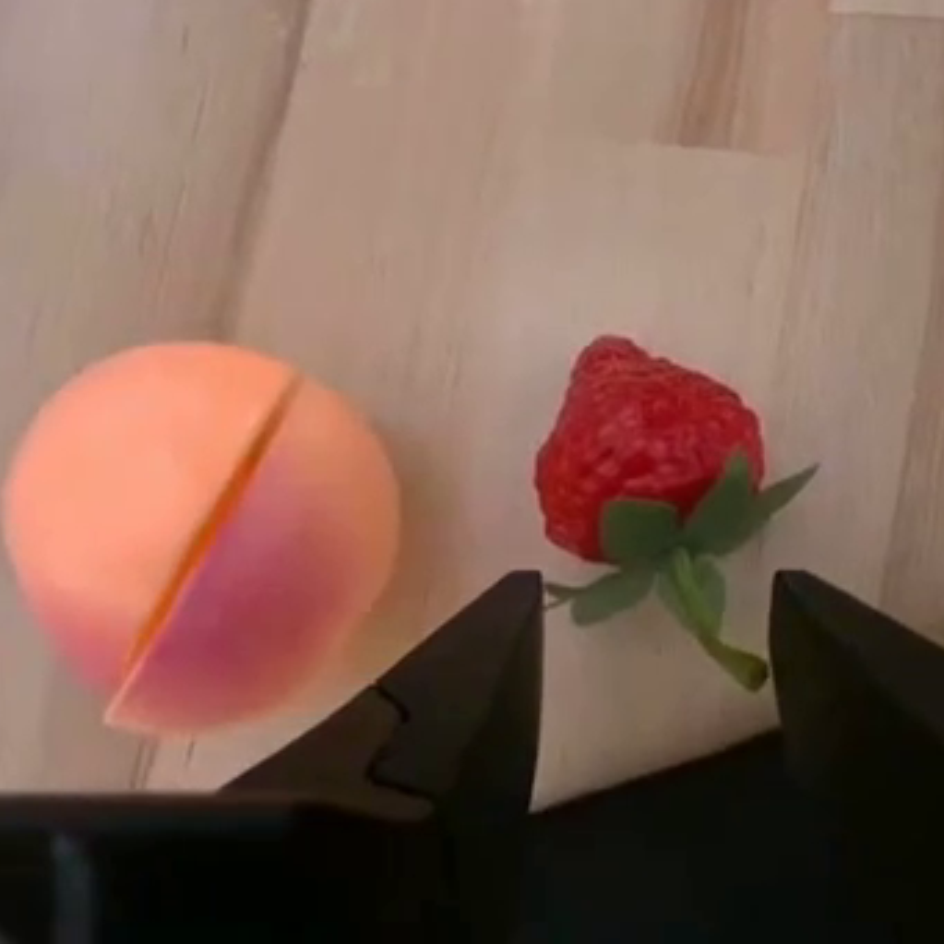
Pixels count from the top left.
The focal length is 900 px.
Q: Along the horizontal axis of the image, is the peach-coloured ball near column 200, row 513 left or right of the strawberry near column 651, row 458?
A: left
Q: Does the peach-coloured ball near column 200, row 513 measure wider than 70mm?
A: No
